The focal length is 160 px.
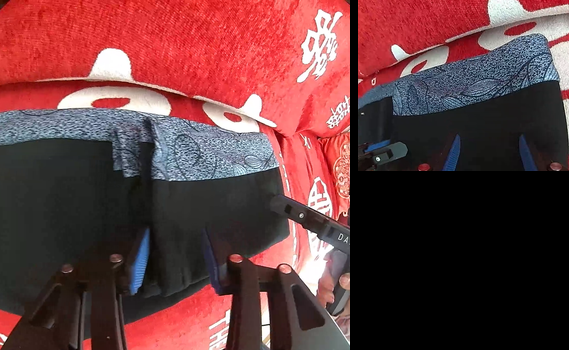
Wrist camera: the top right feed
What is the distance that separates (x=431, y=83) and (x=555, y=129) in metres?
0.16

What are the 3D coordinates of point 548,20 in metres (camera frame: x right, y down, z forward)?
(0.113, -0.092, 0.184)

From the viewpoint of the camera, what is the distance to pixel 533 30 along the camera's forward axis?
0.632 feet

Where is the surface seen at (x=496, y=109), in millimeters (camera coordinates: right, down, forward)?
(29, 22, 139)

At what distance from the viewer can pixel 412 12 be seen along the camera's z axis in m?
0.21

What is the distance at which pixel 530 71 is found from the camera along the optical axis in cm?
13.3

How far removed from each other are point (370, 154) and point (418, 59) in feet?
0.72

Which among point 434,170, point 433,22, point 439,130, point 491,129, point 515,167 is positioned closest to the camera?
point 434,170

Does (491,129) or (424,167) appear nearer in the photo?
(424,167)

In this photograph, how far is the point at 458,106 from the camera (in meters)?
0.17

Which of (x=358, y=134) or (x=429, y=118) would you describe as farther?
(x=358, y=134)

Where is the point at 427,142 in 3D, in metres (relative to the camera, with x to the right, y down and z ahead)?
(-0.044, 0.065, 0.175)

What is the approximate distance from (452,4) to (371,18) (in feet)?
0.53

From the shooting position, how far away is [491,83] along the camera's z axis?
6.11 inches

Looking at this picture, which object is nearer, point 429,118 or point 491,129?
point 491,129

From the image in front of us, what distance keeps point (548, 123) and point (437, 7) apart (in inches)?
7.55

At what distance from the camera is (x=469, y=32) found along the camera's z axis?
0.21m

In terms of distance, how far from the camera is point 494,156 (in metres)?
0.12

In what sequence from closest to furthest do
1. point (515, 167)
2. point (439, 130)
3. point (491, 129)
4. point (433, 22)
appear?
point (515, 167), point (491, 129), point (439, 130), point (433, 22)

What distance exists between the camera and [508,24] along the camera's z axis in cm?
21.9

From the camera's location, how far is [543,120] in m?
0.11

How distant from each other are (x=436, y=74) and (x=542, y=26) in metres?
0.16

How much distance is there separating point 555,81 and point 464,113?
9.3cm
